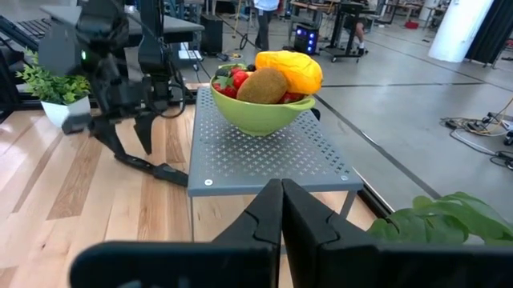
What's the minimum gripper opening that fits around the brown kiwi (cm)? Digits only.
=> 6.3
Give me the direct distance from the brown kiwi at (262,89) to the bowl at (259,119). Report lengths in cm. Digits only.
=> 4.1
Where along the depth axis is the bowl, counting from the camera (cm)? Digits only.
=> 35.5
